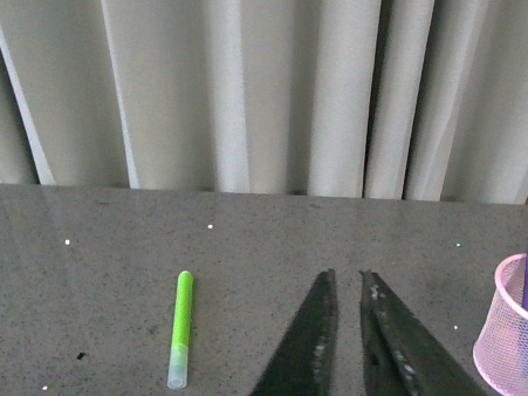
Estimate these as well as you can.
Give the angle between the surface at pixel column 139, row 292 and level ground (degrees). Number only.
0
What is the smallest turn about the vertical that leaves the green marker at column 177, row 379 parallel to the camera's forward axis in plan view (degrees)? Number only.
5
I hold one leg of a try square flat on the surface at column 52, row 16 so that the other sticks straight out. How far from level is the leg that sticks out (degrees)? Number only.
4
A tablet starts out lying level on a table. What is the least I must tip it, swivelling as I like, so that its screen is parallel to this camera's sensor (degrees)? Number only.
58
